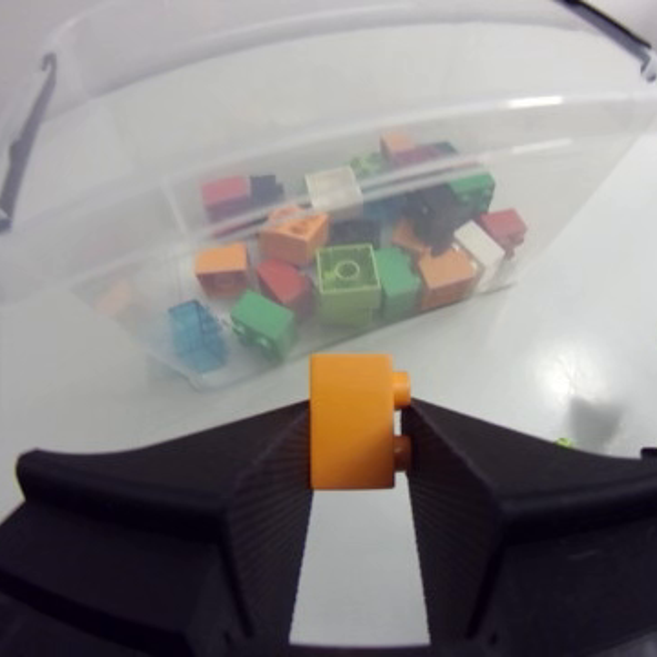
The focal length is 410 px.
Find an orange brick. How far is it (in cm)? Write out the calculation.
Pixel: (354, 411)
Opposite edges: (359, 354), (359, 490)
Apparent span = 490 − 354 = 136 px
Actual span ≈ 3.1 cm
Depth = focal length × actual span ÷ apparent span = 410 × 3.1 ÷ 136 = 9.3 cm
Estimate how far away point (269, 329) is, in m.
0.19
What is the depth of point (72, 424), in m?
0.21
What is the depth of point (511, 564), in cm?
3.7
